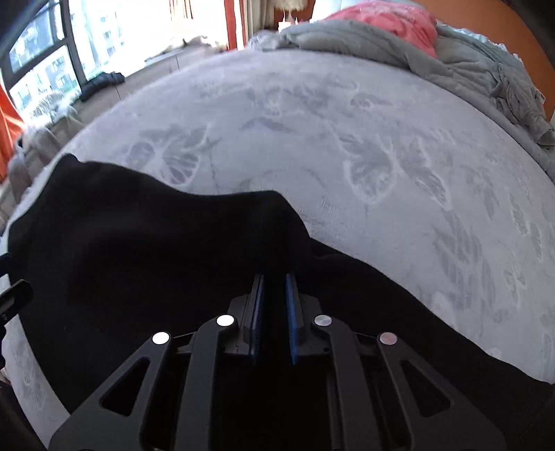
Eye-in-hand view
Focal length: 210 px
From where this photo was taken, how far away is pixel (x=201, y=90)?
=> approximately 30.8 cm
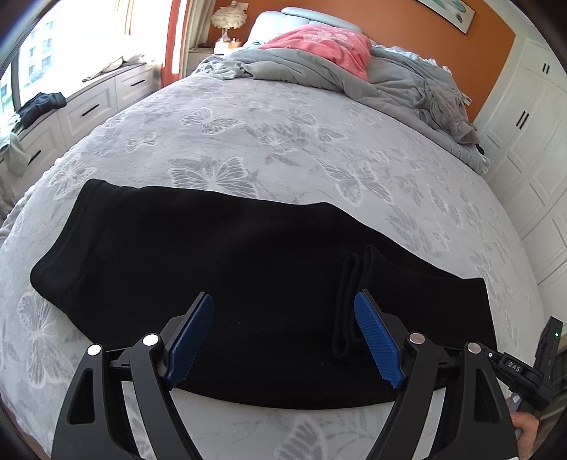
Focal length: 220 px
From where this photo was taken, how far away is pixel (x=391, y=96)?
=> approximately 92.9 cm
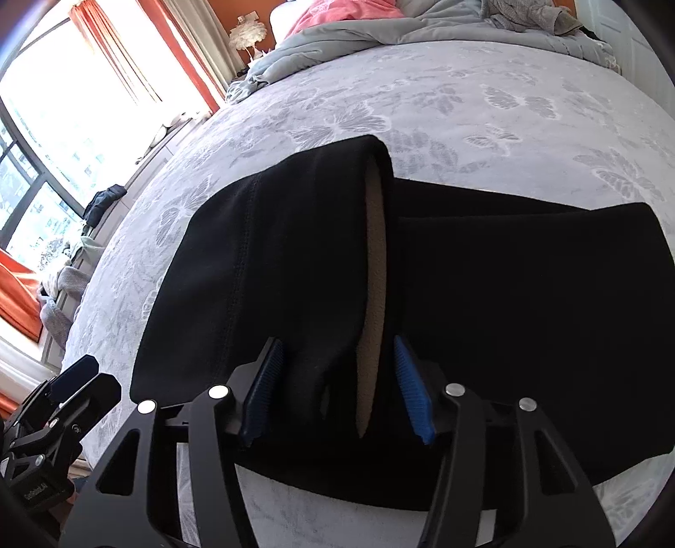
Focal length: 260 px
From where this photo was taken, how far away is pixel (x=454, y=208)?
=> approximately 16.5 cm
